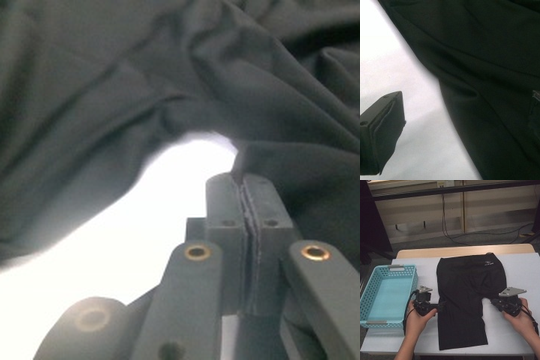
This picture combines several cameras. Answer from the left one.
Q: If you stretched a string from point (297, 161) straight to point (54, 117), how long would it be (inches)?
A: 4.5in
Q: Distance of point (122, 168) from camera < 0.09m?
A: no
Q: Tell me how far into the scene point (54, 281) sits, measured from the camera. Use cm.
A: 11.9cm
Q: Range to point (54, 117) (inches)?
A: 6.2in
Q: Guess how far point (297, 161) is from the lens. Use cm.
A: 11.0cm
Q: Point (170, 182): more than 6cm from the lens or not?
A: yes
